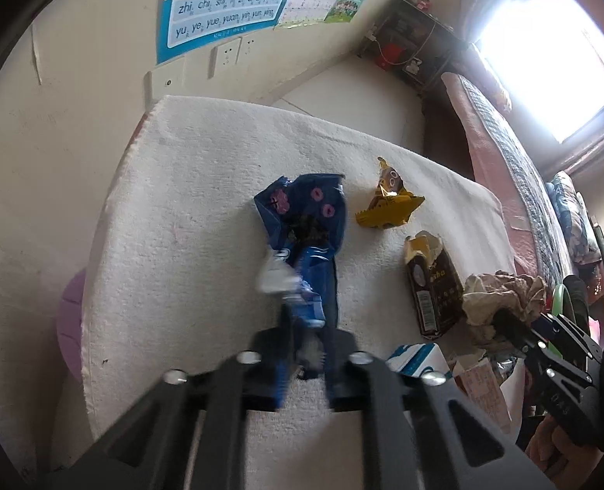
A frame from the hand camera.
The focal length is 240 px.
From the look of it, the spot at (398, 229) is 0.20 m from the camera.
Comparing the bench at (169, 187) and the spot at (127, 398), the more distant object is the bench at (169, 187).
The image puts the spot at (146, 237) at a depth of 0.12 m.
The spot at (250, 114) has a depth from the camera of 0.19 m.
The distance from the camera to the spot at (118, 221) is 0.11 m.
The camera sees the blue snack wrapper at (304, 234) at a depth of 0.14 m.
